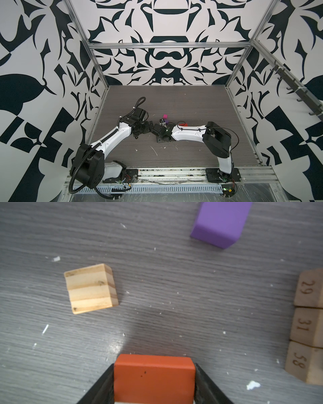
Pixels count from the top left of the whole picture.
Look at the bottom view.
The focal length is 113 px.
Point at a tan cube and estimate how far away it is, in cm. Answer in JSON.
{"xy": [91, 288], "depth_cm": 8.0}
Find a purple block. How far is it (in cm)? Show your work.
Position in the image: (220, 222)
Opposite edges: (199, 211), (243, 227)
Apparent size = √((243 − 199)² + (227 − 211)²) = 47 px
Actual size ≈ 3.0 cm
Depth = focal length × actual size / apparent size = 113 × 3.0 / 47 = 7.2 cm
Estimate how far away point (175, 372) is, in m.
0.076
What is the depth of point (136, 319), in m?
0.095
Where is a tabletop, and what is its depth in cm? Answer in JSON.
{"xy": [175, 280], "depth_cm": 9.2}
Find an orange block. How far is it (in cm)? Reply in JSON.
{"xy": [153, 378], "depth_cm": 7.6}
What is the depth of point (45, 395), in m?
0.104
